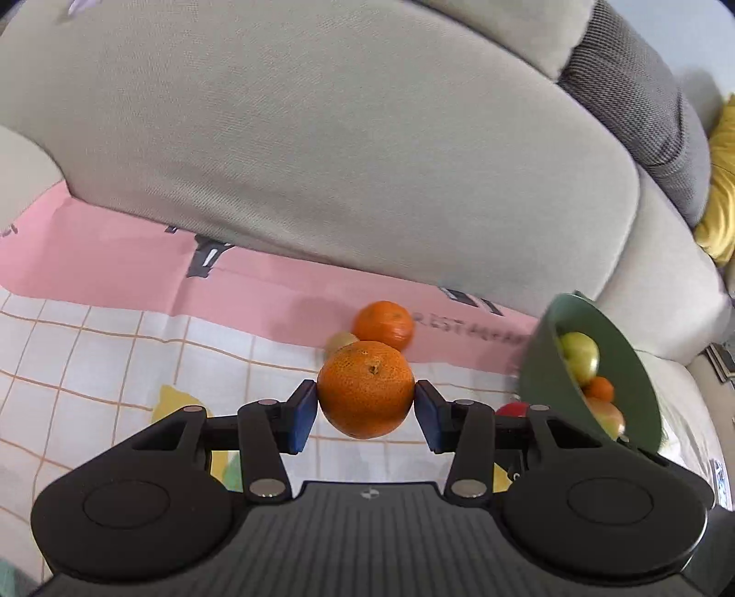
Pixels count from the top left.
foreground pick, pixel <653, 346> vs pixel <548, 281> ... pixel <548, 281>
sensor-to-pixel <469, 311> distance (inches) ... 14
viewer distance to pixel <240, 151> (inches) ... 11
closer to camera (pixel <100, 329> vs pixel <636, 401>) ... pixel <100, 329>
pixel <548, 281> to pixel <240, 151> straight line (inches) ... 16
